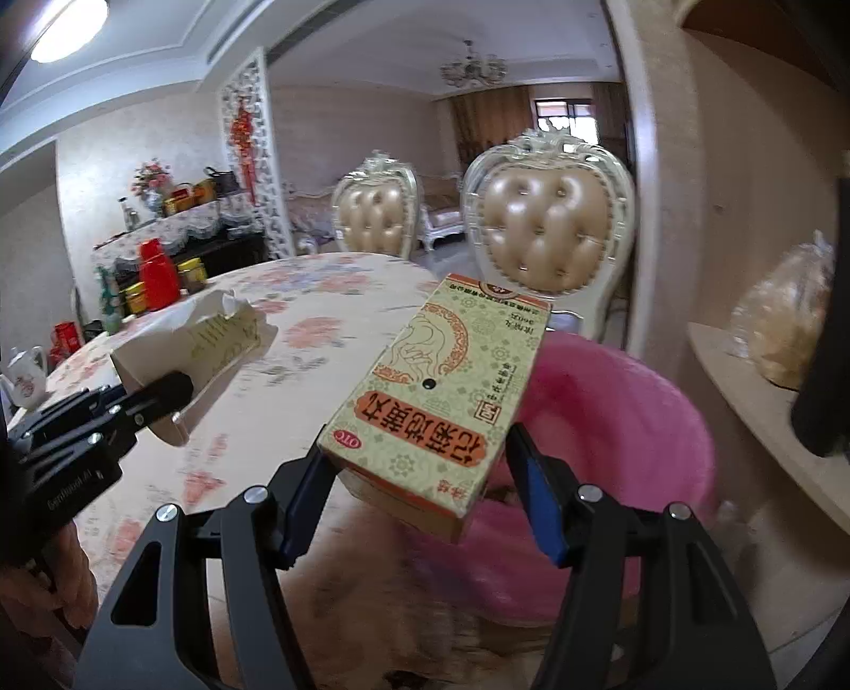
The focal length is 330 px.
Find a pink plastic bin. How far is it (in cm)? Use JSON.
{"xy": [594, 408], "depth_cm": 30.4}
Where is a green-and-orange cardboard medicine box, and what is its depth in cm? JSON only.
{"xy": [417, 437], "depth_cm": 9.3}
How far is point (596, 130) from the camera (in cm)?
346.0
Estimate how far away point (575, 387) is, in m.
0.301
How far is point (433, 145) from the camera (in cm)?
485.4
